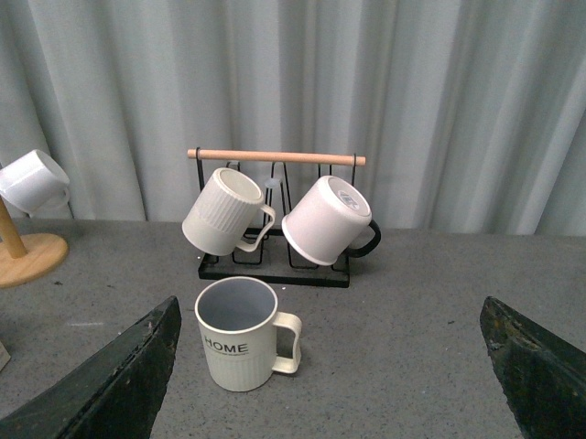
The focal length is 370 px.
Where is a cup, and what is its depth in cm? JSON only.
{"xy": [239, 317], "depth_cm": 43.6}
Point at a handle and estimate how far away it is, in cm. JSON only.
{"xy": [286, 320], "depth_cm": 36.6}
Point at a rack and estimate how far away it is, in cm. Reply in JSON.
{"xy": [276, 262], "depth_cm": 58.6}
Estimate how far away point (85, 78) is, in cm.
55.2
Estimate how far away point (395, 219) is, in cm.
70.9
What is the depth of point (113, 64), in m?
0.568
